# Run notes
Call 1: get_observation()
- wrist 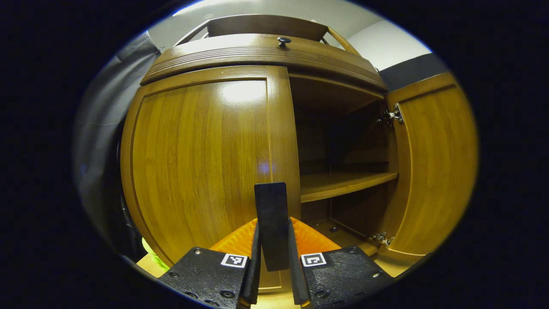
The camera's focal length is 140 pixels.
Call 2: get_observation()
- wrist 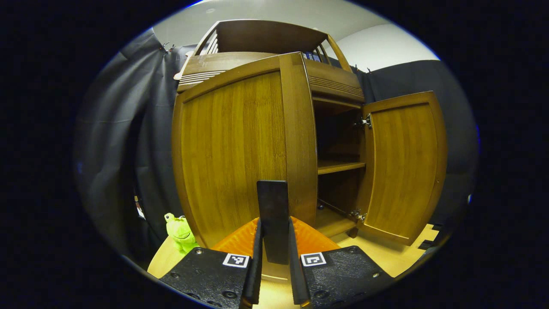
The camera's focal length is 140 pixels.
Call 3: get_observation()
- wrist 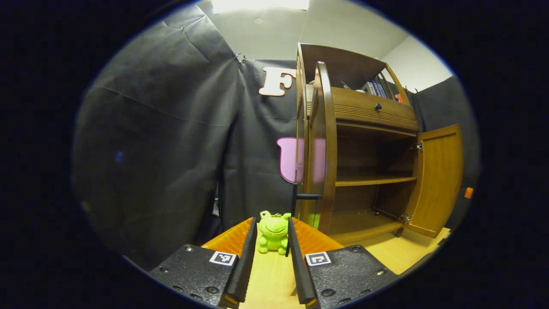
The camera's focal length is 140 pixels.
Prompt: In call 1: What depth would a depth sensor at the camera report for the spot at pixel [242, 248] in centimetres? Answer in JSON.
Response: {"result_cm": 7.6}

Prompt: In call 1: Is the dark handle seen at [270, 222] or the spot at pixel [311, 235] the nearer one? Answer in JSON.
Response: {"result": "spot at pixel [311, 235]"}

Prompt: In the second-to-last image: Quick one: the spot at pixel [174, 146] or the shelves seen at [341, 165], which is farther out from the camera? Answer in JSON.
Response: {"result": "shelves seen at [341, 165]"}

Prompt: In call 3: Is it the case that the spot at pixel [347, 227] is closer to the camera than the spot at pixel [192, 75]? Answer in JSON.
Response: {"result": false}

